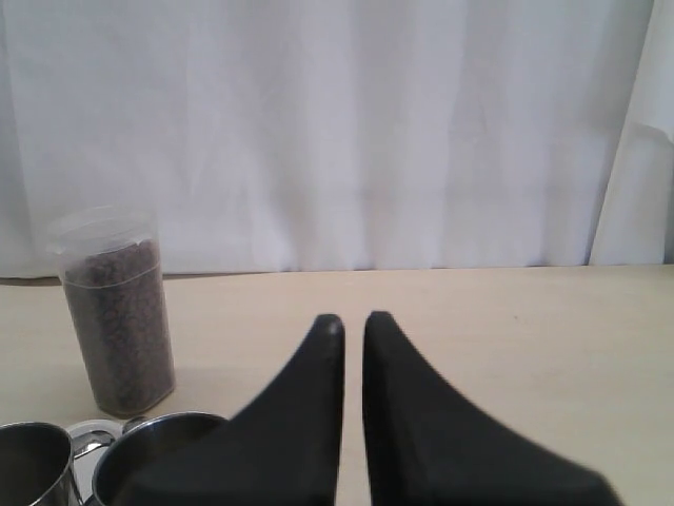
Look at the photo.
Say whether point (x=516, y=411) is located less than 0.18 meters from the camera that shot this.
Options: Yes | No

No

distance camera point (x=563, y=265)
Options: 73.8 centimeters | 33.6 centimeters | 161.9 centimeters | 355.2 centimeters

73.8 centimeters

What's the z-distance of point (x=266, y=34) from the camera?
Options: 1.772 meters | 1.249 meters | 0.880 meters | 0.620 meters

0.620 meters

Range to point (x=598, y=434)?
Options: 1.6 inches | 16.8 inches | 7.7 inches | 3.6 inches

16.8 inches

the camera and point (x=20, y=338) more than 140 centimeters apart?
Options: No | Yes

No

